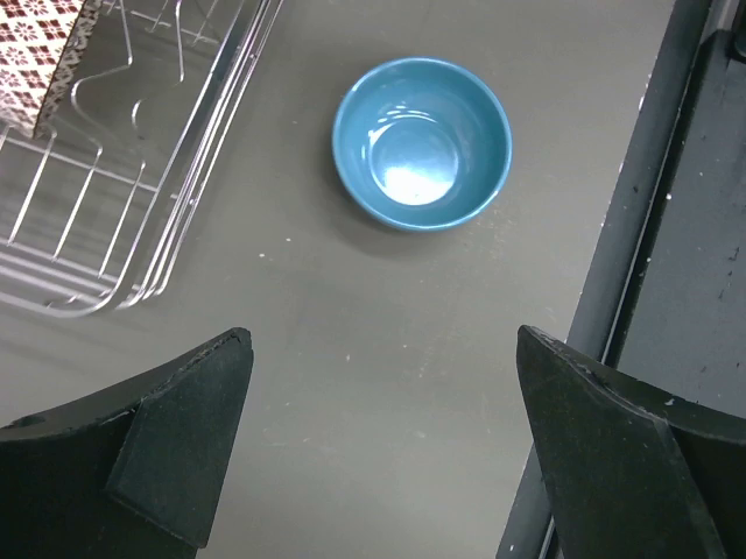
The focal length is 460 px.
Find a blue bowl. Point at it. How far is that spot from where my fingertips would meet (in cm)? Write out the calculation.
Where the fingertips would meet: pixel (381, 339), depth ≈ 14.9 cm
Blue bowl: pixel (422, 142), depth ≈ 32.8 cm
Forward = object depth - fingertip depth = 32.8 - 14.9 = 17.9 cm
Right of the fingertips ≈ 3.0 cm
Down from the fingertips ≈ -11.9 cm
Total distance = √(forward² + right² + down²) = √(17.9² + 3.0² + (-11.9)²) = 21.7 cm
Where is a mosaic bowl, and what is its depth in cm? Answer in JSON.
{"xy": [35, 52], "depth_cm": 20.9}
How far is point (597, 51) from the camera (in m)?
0.356
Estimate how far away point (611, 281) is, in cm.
34.4
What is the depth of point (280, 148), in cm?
32.8
